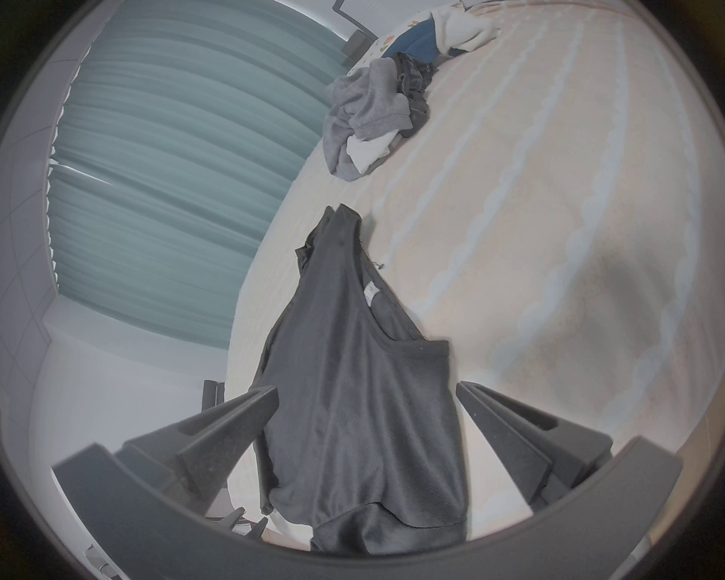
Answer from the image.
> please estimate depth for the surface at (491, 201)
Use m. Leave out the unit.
0.135
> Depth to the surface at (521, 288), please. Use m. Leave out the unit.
0.105
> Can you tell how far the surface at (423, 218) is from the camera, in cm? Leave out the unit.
18.8
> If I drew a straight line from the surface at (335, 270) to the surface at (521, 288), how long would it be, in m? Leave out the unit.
0.204
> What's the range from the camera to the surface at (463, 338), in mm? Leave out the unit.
127
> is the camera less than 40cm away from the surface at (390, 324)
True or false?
true
